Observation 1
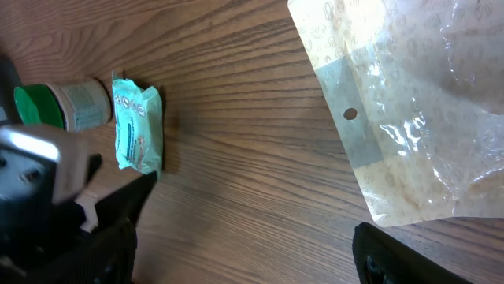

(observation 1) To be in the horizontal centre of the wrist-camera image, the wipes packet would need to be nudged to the right.
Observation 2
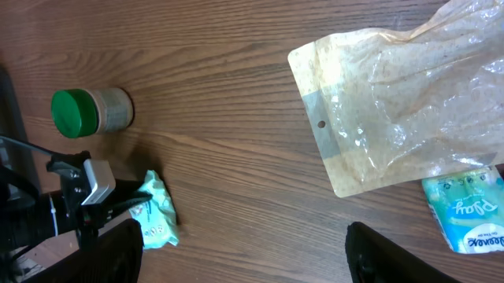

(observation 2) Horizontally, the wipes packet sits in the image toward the right.
